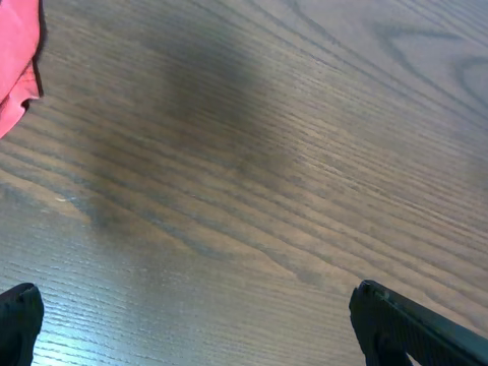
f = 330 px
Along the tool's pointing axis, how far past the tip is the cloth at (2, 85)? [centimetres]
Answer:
14.3 cm
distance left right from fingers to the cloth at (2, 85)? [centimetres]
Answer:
Left 12.4 cm
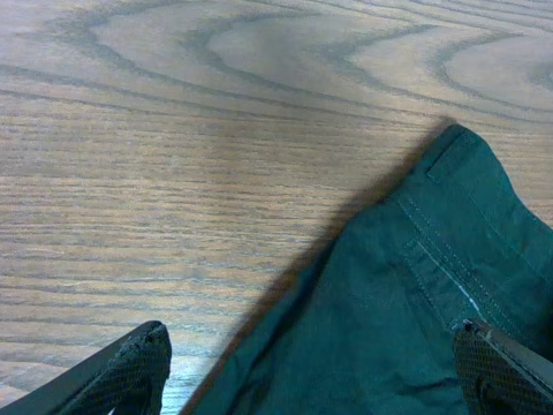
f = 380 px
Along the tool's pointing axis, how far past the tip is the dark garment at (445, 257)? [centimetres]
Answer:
17.1 cm
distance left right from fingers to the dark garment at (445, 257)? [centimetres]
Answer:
Right 10.1 cm
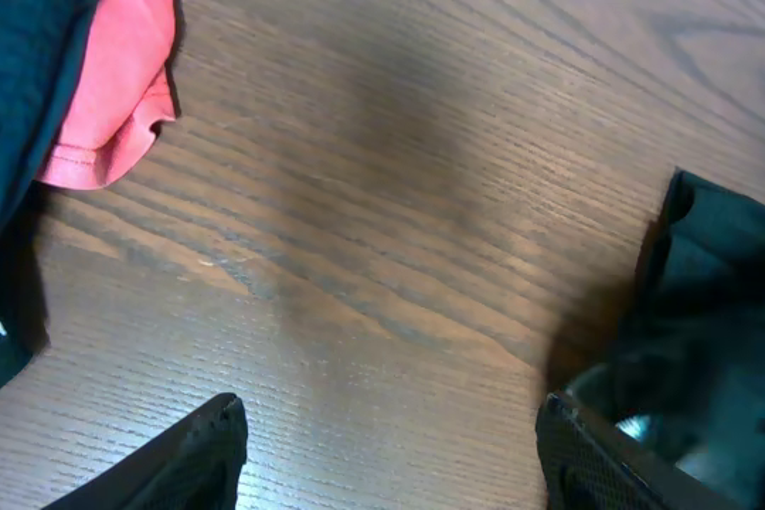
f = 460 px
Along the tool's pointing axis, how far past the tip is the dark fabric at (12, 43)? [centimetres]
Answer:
11.9 cm
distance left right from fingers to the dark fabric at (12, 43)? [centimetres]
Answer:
Left 14.5 cm
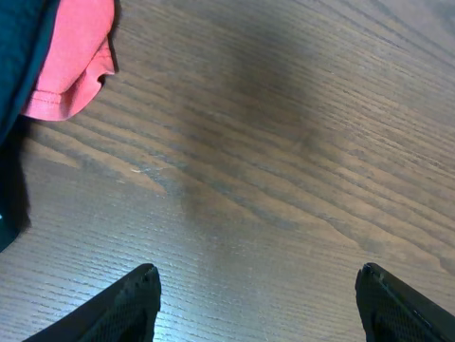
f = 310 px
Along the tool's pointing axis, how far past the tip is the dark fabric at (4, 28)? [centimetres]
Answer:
11.8 cm
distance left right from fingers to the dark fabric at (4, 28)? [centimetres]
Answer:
Left 14.3 cm
